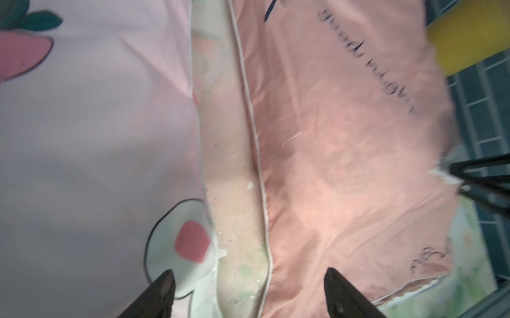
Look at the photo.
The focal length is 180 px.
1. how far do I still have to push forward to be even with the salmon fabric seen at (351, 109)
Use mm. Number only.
149
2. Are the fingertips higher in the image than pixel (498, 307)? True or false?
True
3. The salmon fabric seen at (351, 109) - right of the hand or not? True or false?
True
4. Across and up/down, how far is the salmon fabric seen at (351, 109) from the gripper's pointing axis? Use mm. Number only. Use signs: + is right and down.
116, -48
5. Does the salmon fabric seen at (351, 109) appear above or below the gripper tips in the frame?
Above
